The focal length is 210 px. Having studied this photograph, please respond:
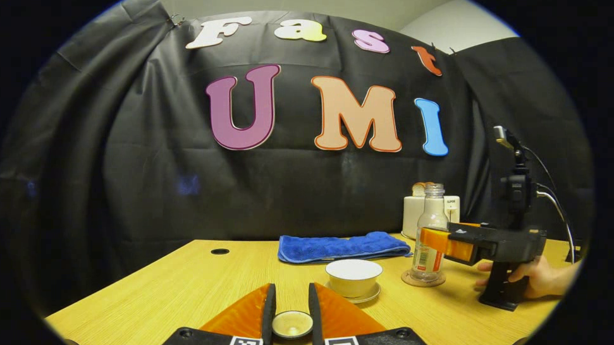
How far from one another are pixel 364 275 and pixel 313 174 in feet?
1.44

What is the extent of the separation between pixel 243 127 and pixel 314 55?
0.45 m

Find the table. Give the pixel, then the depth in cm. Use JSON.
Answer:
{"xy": [161, 295], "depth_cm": 19.8}

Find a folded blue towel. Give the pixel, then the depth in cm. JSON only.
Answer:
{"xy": [342, 246], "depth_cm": 43.7}

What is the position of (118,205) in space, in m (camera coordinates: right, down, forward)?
(-0.624, 0.095, 0.446)

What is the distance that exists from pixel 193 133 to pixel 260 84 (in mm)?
297

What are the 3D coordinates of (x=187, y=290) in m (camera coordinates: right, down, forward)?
(-0.199, 0.217, 0.238)

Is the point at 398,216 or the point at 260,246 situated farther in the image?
the point at 398,216

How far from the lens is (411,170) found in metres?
0.69

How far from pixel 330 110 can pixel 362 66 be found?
0.32 meters

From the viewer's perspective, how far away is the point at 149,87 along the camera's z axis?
21.33 inches

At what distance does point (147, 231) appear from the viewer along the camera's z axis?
496 mm

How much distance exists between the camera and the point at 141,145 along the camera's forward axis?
522mm

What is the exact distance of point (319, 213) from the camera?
25.88 inches

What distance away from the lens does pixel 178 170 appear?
1.944 ft

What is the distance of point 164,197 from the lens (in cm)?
55.7

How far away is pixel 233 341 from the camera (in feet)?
0.17

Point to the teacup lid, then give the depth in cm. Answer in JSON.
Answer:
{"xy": [292, 323], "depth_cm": 8.2}

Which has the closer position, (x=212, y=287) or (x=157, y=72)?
(x=212, y=287)

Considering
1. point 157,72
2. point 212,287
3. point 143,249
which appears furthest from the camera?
point 157,72
